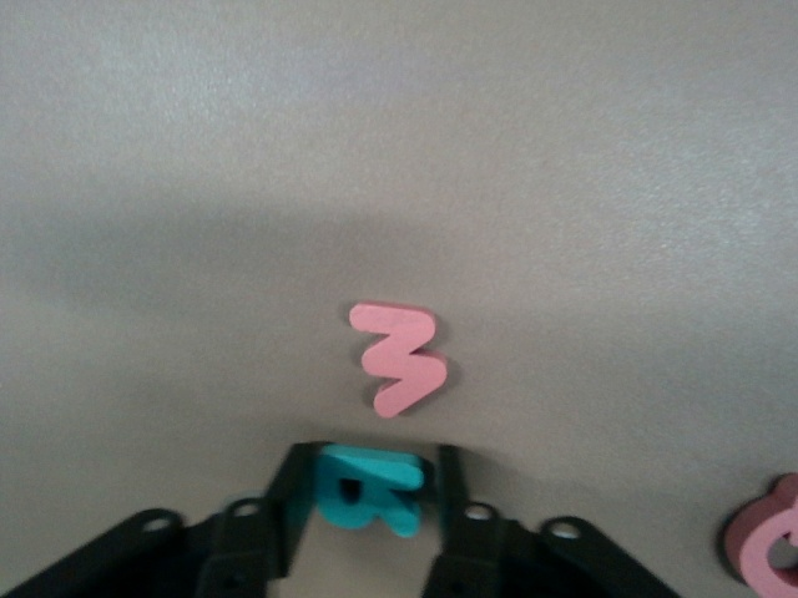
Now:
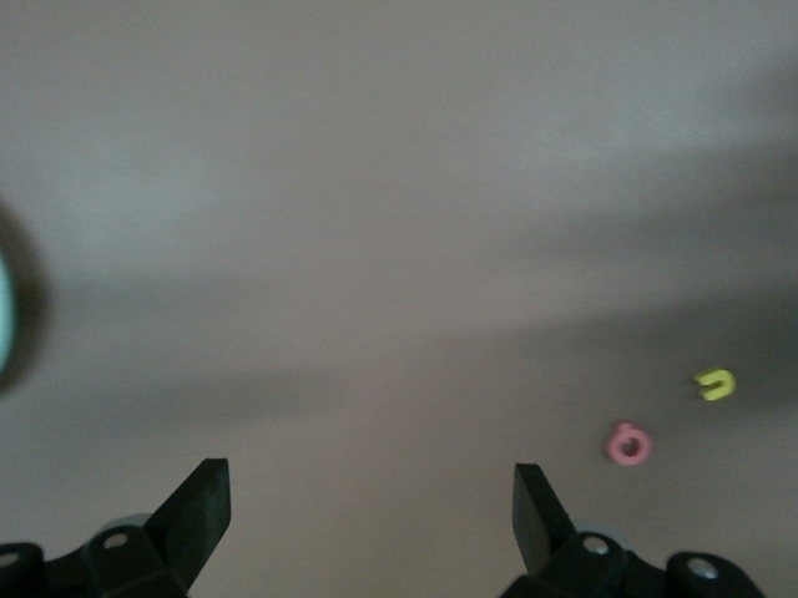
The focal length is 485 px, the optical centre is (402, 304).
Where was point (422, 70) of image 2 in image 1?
out of view
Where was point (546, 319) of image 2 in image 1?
[706, 109]
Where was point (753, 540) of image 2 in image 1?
out of view
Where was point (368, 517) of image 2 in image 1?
[92, 466]
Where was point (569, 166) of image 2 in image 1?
out of view
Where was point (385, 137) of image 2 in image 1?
out of view
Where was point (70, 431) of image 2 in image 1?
out of view
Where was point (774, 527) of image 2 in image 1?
out of view
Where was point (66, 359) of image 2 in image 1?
out of view
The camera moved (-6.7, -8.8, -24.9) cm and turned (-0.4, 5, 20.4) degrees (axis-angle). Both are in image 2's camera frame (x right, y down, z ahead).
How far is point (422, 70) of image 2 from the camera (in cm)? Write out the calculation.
Same point in image 1: out of view, so can't triangulate
Depth ≈ 34.4 cm
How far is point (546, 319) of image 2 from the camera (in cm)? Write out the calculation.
Same point in image 1: (706, 109)
Lens distortion: small
Corrected for the turn = (706, 109) rotated by (0.4, -5, -20.4) degrees = (569, 30)
Parallax in y = 30 − 319 = -289 px
Pixels from centre = 30 − 304 = -274 px
Depth = (focal length × move down − pixels from centre × move ahead) / parallax = (485 × (-8.8) − (-274) × (-24.9)) / (-289) = (-4268 − 6822.6) / (-289) = -11090.6 / (-289) = 38.4 cm
